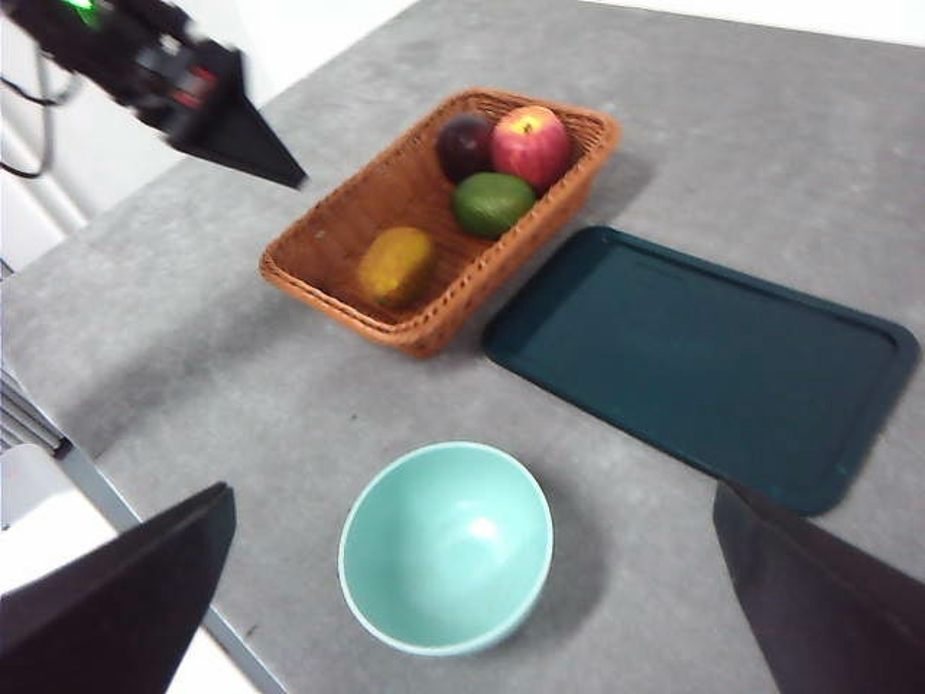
1. Sideways move to line up with the green fruit, please. (in cm)
1.5 centimetres to the right
2. Sideways move to line up with the plate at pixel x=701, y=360, please.
a. 15.9 centimetres to the left
b. 15.9 centimetres to the right
b
3. Sideways move to line up with the bowl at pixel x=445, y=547, please. (in cm)
1.8 centimetres to the left
4. How far up or down in the gripper frame must the TCP shift to be aligned with the bowl?
a. 19.8 centimetres down
b. 19.8 centimetres up
a
5. remaining gripper advance to the plate?
a. 17.1 centimetres
b. 31.6 centimetres
c. 58.4 centimetres
d. 107.9 centimetres
b
6. how far do the fingers have to go forward to get to the bowl
a. 4.9 centimetres
b. 10.7 centimetres
c. 23.6 centimetres
d. 52.0 centimetres
c
7. fingertips to the green fruit, forward component along the tool axis only?
a. 43.5 centimetres
b. 25.5 centimetres
a
